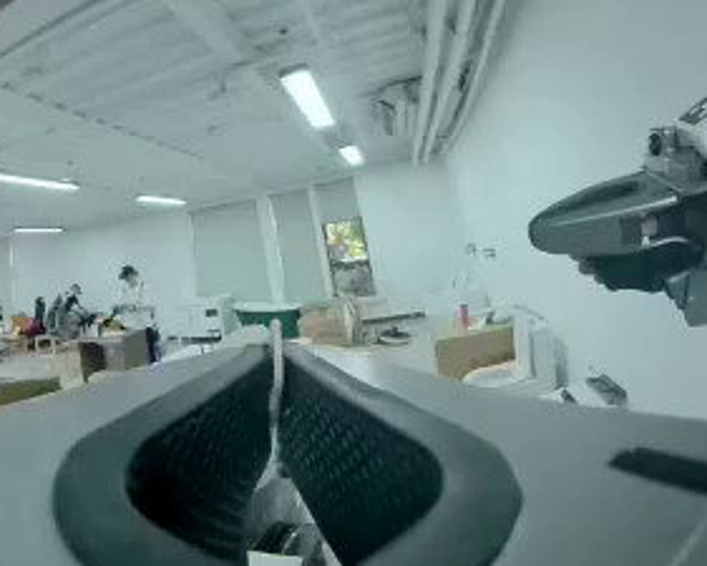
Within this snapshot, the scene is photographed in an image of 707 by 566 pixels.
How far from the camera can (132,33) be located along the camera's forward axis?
1.596 metres

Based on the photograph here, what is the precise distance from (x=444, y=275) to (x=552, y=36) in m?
4.152

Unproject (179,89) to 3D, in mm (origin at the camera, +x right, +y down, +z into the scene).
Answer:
(-1294, -1426, 2404)

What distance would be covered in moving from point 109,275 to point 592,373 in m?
5.655

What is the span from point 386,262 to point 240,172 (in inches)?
95.64

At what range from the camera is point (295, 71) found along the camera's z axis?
6.396ft

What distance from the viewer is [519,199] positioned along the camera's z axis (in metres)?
2.901

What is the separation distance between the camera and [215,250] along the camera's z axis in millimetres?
5598

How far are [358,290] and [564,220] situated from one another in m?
5.461

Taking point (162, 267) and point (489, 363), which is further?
point (162, 267)

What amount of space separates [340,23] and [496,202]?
2223mm

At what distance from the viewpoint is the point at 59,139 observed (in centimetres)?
267.2

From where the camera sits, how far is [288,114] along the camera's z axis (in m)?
3.064

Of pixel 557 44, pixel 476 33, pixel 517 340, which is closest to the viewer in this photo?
pixel 557 44

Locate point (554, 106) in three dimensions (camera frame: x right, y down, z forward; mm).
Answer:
(1123, -859, 1860)

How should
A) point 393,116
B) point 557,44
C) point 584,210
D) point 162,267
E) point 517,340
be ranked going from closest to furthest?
point 584,210
point 557,44
point 517,340
point 393,116
point 162,267

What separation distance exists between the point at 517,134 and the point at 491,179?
3.144 ft

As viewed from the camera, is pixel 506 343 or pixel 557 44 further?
pixel 506 343

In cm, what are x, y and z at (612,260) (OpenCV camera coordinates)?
(21.0, -0.7, 30.0)

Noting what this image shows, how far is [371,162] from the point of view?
17.244 ft

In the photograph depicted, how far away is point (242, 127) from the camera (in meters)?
3.521

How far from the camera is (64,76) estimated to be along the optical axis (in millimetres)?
1781

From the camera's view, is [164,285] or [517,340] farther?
[164,285]
